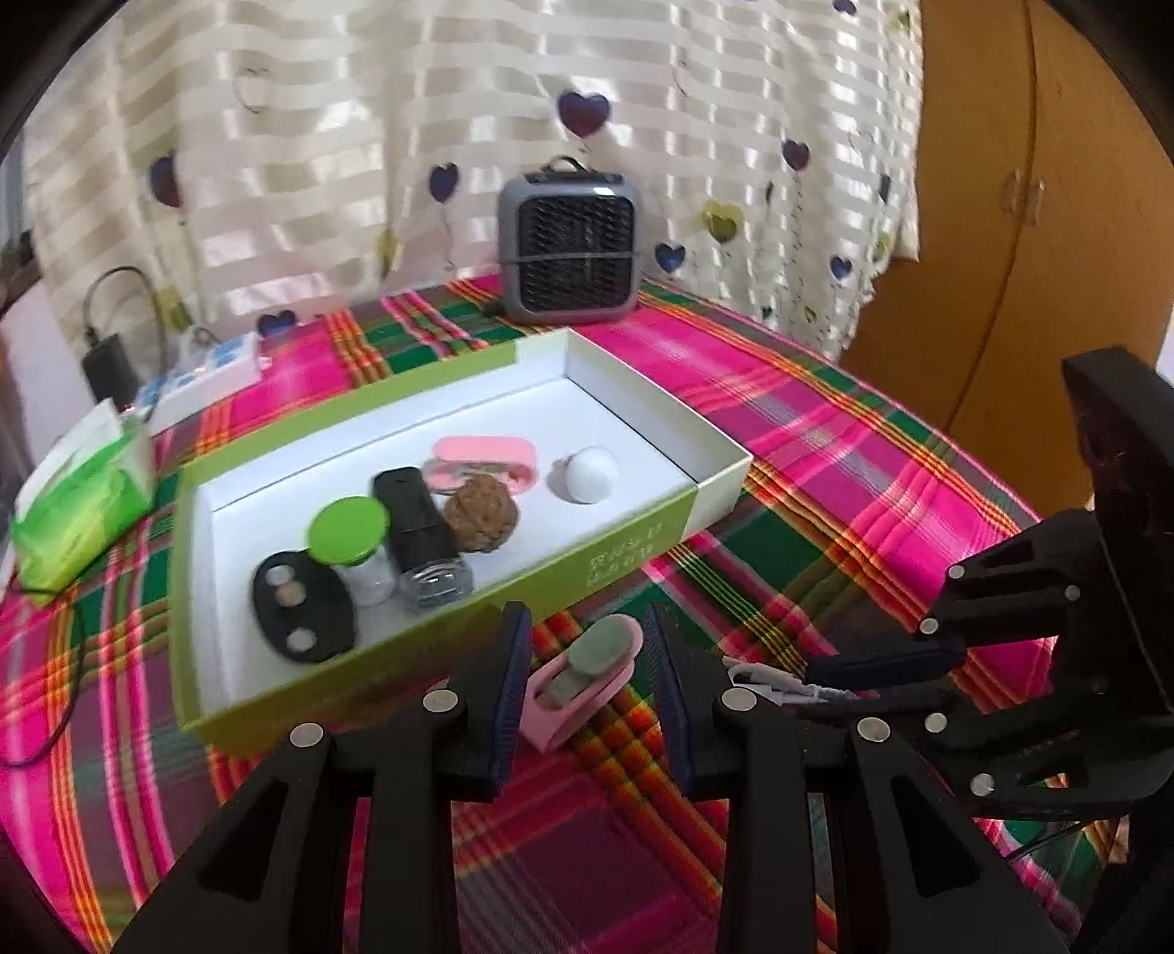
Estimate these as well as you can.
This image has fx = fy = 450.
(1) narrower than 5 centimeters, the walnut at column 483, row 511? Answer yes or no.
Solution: Yes
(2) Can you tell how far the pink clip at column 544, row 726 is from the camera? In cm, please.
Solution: Approx. 11.7 centimeters
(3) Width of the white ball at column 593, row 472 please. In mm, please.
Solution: Approx. 24 millimeters
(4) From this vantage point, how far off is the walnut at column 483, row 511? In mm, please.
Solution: Approx. 171 millimeters
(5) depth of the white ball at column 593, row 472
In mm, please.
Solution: Approx. 196 millimeters
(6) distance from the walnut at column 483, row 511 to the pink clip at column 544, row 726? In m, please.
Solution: Approx. 0.085 meters
